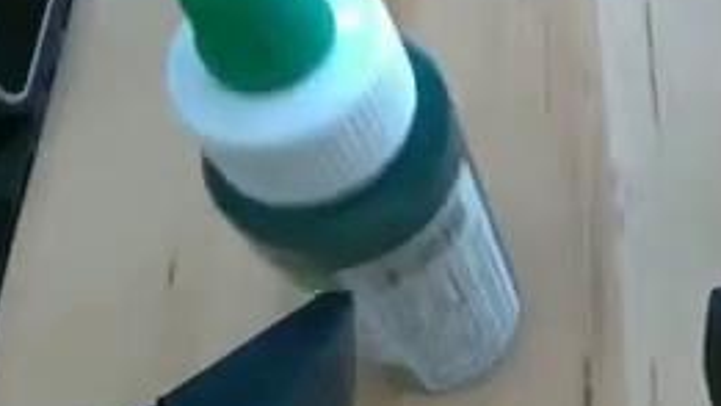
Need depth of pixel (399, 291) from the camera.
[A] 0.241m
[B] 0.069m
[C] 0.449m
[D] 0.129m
[D] 0.129m
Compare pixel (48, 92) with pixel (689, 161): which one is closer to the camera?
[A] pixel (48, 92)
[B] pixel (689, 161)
[B] pixel (689, 161)
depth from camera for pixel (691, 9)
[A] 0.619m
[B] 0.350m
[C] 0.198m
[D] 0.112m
[C] 0.198m
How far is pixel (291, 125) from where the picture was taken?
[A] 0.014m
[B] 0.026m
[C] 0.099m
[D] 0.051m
[C] 0.099m
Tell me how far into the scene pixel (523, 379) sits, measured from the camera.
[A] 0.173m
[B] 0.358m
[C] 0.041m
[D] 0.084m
[A] 0.173m
